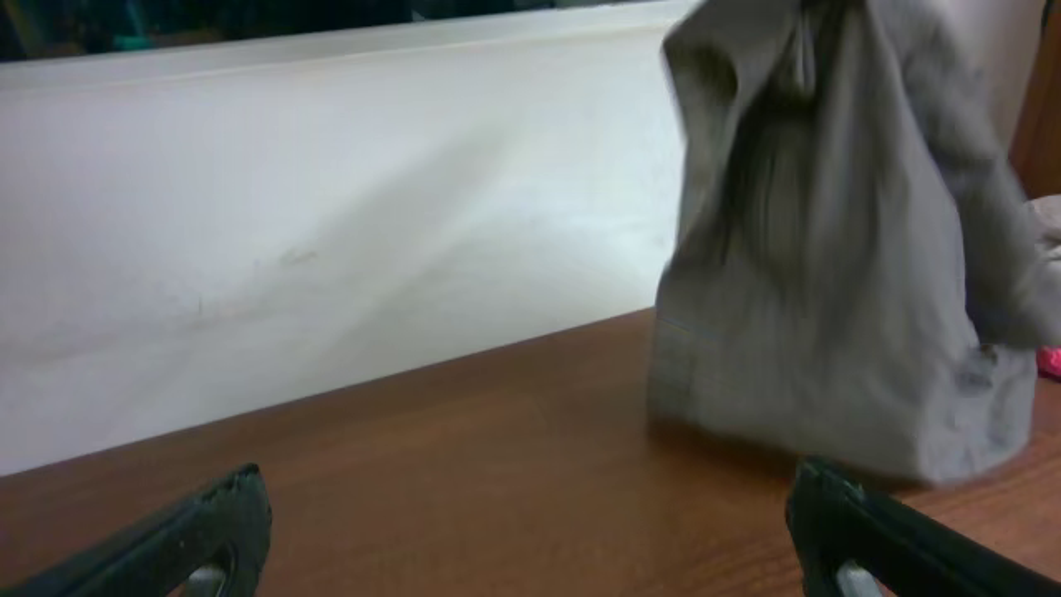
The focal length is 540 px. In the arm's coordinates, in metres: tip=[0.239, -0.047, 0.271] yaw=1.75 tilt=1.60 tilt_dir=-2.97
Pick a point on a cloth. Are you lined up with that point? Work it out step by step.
Cloth: pixel (922, 334)
Where the gripper would land if it went straight down: below the picture
Error right in the picture ≈ 0.261 m
Error up in the picture ≈ 0.256 m
Picture right, in the arm's axes = (cos(yaw), sin(yaw)) = (cos(1.75), sin(1.75)) = (-0.178, 0.984)
Picture up, in the arm's axes = (-sin(yaw), cos(yaw)) = (-0.984, -0.178)
Move = error right × picture right + error up × picture up = 0.261 × (-0.178, 0.984) + 0.256 × (-0.984, -0.178) = (-0.298, 0.211) m
Goal = tip + move = (0.239, -0.047) + (-0.298, 0.211) = (-0.059, 0.164) m
Distance to move = √((-0.298)² + 0.211²) = 0.365 m
Lined up (within 0.02 m)? 0.365 ≥ 0.02, so no
